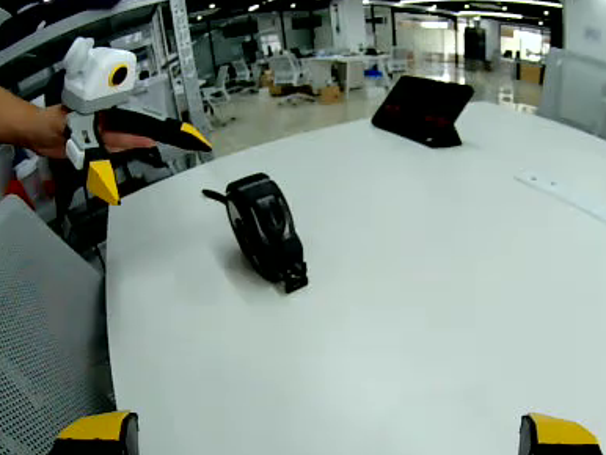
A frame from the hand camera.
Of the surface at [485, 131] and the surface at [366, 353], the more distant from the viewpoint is the surface at [485, 131].
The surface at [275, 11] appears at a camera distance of 5148 millimetres.
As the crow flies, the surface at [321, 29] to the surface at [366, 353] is 6422 millimetres.
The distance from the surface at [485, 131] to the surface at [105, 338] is 753 millimetres.
